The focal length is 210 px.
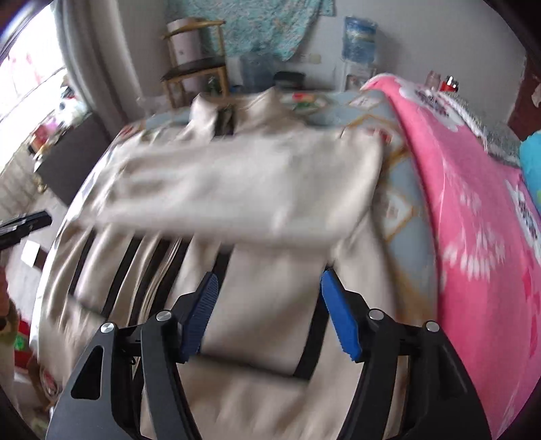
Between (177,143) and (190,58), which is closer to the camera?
(177,143)

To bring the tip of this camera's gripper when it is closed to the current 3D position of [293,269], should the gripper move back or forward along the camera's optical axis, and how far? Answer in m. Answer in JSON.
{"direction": "forward", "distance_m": 0.055}

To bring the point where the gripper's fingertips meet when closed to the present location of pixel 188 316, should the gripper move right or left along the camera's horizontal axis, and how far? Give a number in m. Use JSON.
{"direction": "left", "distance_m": 0.033}

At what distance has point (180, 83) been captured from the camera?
1.200 meters

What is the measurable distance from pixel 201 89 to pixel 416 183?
1.807 meters

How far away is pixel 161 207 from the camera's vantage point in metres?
0.233

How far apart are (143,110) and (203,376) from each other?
5.378 ft

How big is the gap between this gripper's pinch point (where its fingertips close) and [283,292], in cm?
5.2

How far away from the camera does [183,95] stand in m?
1.310

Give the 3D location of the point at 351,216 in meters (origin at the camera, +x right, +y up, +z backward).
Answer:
(0.089, 0.008, -0.211)

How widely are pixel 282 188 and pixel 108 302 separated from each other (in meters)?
0.245

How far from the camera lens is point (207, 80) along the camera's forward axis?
1437 millimetres

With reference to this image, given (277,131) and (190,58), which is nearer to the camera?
(277,131)

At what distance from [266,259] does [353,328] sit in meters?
0.127

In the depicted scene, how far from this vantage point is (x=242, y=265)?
0.190m

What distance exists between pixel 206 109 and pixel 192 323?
1.121 ft

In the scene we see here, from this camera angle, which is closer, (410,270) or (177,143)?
(410,270)

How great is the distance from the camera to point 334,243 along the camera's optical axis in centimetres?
19.7

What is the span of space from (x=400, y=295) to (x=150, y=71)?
1.866 meters

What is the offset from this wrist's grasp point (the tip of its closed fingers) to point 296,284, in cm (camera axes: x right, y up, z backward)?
(2.4, -1.7, -4.8)

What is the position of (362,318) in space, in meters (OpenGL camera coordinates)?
(0.038, -0.038, -0.071)

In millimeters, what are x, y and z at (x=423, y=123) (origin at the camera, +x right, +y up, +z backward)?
(319, 206, -304)

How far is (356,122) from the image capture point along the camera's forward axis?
33.5 centimetres

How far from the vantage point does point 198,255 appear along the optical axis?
20.4 cm

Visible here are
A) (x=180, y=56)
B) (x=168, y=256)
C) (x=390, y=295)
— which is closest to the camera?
(x=390, y=295)

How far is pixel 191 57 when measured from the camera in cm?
117.1

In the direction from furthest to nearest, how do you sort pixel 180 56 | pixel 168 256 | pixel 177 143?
pixel 180 56, pixel 177 143, pixel 168 256
